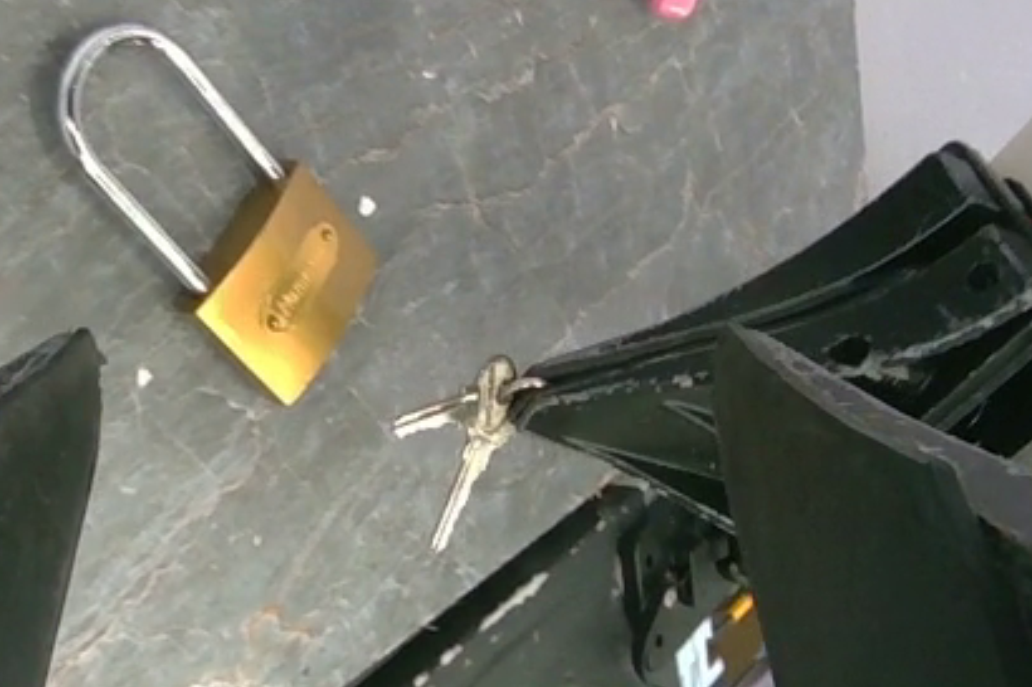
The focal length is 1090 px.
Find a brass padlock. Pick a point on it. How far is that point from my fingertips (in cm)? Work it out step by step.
Where the fingertips would meet: at (407, 358), depth ≈ 14.9 cm
Brass padlock: at (283, 280), depth ≈ 31.0 cm
Ahead = object depth - fingertip depth = 31.0 - 14.9 = 16.1 cm
Right of the fingertips ≈ -3.8 cm
Down from the fingertips ≈ -0.2 cm
Straight-line distance = √(ahead² + right² + down²) = √(16.1² + (-3.8)² + (-0.2)²) = 16.5 cm
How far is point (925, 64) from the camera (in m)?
0.72
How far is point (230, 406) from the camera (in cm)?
31.6
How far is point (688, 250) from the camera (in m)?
0.53
